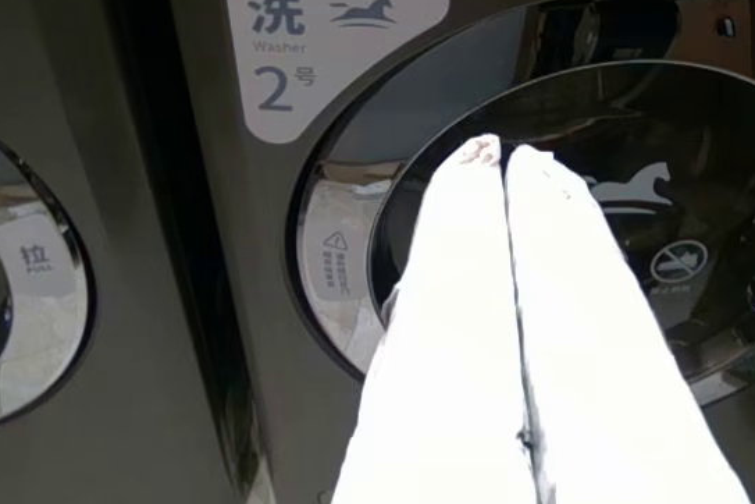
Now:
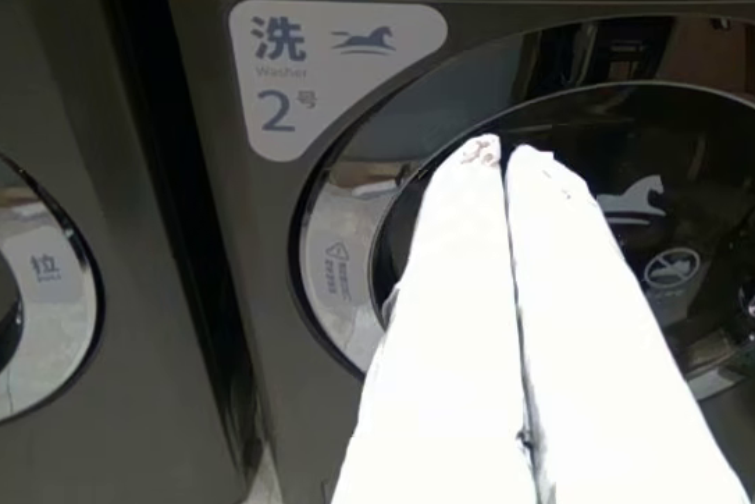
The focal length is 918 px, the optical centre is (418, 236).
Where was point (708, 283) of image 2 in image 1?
[715, 280]
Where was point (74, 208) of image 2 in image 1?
[67, 197]
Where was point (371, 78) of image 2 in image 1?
[371, 53]
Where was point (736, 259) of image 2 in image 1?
[741, 258]
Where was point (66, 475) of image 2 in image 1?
[55, 484]
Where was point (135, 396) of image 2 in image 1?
[127, 399]
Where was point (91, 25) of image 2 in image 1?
out of view
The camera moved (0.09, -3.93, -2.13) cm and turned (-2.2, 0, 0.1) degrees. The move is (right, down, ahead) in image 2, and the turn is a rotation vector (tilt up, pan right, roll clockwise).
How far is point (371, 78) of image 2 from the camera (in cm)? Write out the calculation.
In image 1: (371, 53)
Lens distortion: small
Without the rotation = (371, 53) rotated by (2.2, 0, -0.1) degrees = (370, 16)
Disparity in y = 16 - 78 = -62 px
Pixels from centre = 16 - 236 = -220 px
Depth = (focal length · move down - pixels from centre · move ahead) / disparity = (918 · (-3.93) - (-220) · (-2.13)) / (-62) = (-3607.74 - 468.6) / (-62) = -4076.34 / (-62) = 65.7 cm
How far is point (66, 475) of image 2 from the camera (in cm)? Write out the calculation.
In image 1: (55, 484)
Lens distortion: small
Without the rotation = (55, 484) rotated by (2.2, 0, -0.1) degrees = (59, 447)
Disparity in y = 447 - 475 = -28 px
Pixels from centre = 447 - 236 = 211 px
Depth = (focal length · move down - pixels from centre · move ahead) / disparity = (918 · (-3.93) - 211 · (-2.13)) / (-28) = (-3607.74 - (-449.43)) / (-28) = -3158.31 / (-28) = 112.8 cm
